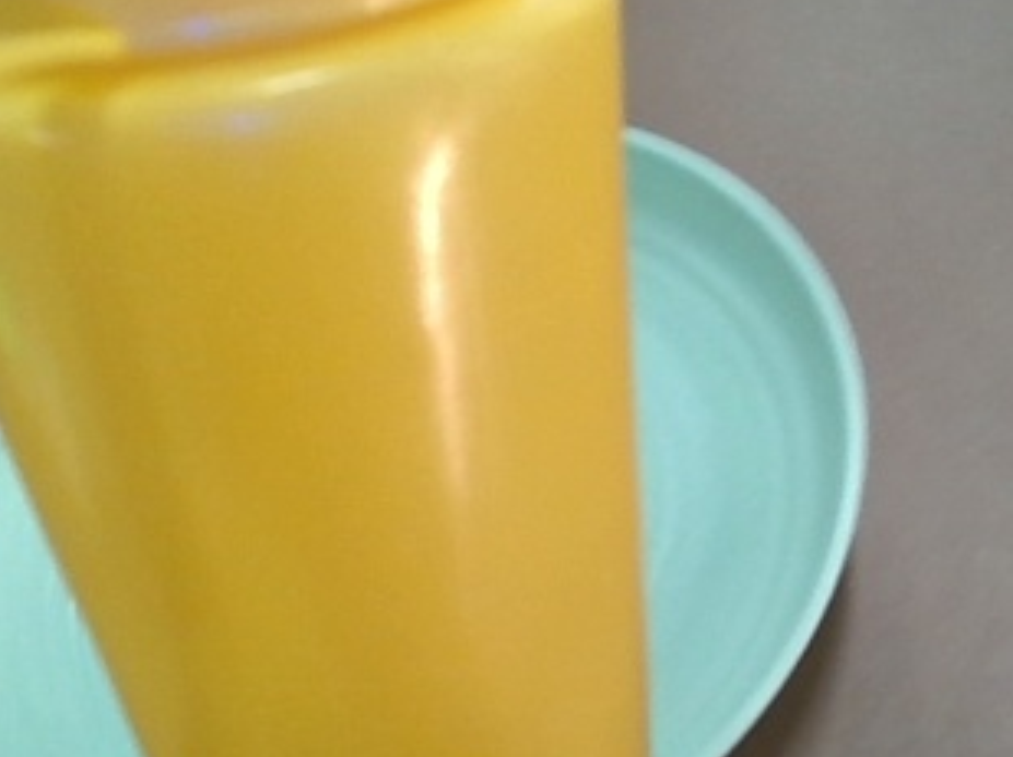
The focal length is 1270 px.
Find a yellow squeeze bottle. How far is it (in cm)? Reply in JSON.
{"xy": [280, 270], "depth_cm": 6.3}
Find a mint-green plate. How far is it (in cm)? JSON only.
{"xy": [752, 381], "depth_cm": 27.2}
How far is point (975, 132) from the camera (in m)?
0.311
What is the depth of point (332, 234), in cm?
6.2
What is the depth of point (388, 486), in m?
0.070
